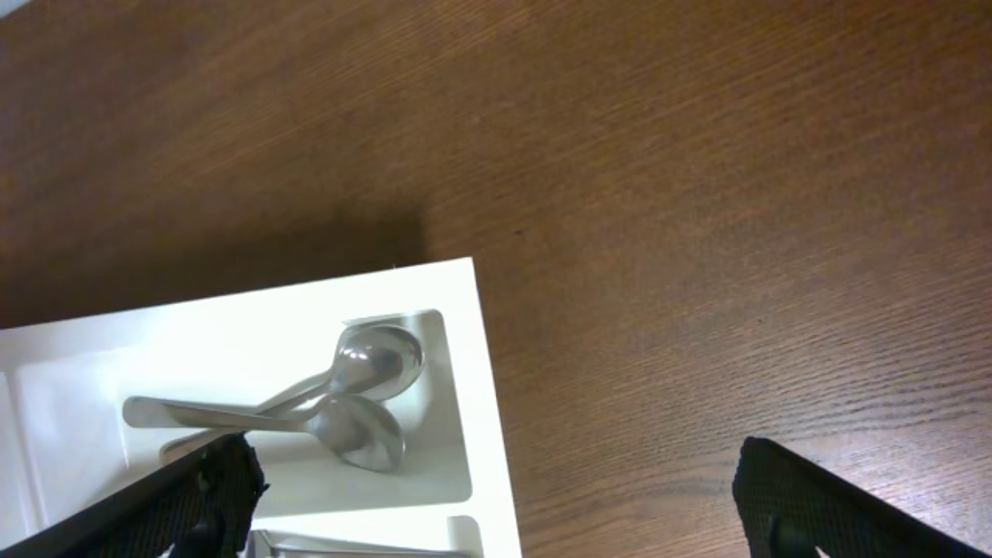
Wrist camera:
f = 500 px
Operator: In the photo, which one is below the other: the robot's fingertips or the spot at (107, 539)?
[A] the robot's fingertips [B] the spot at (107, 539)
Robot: B
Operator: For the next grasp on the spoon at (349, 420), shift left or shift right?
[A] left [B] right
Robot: A
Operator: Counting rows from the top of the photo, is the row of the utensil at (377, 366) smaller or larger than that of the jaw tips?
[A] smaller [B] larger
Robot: A
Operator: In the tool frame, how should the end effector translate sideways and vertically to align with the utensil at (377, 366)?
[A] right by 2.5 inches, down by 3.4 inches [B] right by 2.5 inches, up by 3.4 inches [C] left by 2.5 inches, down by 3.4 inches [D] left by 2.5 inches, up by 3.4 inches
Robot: C
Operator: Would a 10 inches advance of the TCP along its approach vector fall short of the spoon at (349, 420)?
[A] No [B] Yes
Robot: A
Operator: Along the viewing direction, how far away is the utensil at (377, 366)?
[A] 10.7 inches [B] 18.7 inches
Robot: A
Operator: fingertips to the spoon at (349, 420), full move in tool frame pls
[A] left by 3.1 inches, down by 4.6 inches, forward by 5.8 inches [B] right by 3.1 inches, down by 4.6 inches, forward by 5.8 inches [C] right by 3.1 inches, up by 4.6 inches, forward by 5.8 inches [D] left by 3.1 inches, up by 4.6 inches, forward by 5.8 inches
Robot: A
